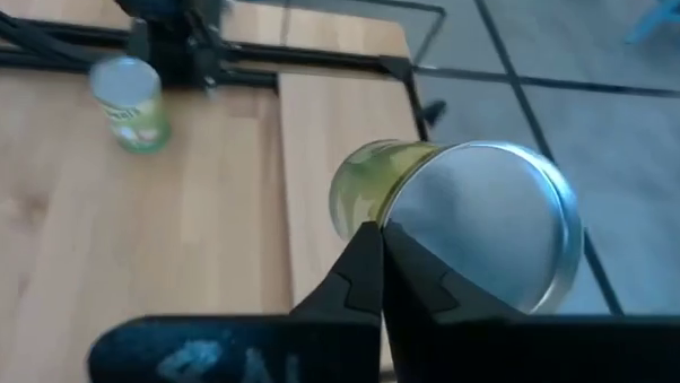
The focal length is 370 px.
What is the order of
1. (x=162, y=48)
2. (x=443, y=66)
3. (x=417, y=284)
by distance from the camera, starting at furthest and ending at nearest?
1. (x=443, y=66)
2. (x=162, y=48)
3. (x=417, y=284)

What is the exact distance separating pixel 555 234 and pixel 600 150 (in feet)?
7.71

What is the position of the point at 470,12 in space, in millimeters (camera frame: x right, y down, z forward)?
(867, -1187, 2377)

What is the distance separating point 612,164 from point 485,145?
2.38m

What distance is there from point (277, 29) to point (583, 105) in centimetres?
223.2

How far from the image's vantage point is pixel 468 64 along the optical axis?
82.67 inches

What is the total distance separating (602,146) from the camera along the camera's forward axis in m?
2.04

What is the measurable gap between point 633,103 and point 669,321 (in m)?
3.00

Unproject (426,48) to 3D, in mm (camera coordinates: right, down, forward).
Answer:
(494, -822, 2062)

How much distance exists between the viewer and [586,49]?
2.49 m

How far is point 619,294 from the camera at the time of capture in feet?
5.21

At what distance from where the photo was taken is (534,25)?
8.161 ft

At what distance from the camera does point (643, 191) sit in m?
1.93

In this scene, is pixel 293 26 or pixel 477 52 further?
pixel 477 52

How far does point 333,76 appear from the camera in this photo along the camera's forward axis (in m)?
0.55

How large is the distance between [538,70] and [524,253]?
2.53m

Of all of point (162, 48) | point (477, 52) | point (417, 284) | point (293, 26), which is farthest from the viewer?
point (477, 52)

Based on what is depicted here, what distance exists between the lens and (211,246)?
17.41 inches

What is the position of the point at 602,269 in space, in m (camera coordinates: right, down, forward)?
(1.187, 0.352, 1.631)

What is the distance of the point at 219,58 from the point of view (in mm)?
547

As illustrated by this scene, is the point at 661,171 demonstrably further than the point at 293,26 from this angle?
Yes

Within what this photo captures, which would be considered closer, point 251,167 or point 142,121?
point 142,121

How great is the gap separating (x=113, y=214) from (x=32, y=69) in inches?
9.96
